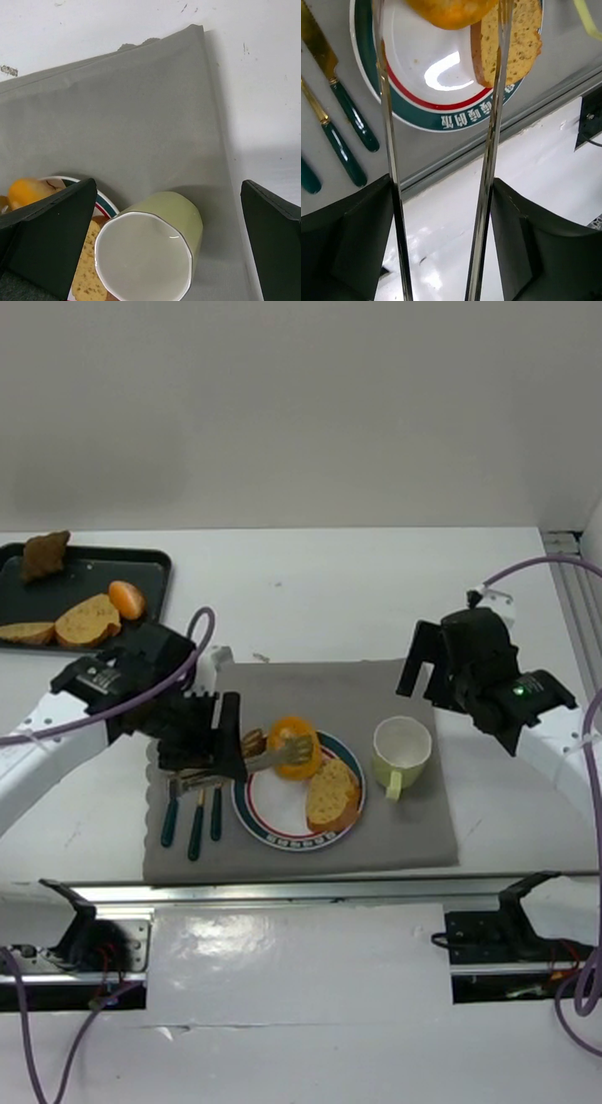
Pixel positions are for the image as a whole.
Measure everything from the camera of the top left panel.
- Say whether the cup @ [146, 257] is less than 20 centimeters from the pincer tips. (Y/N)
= Y
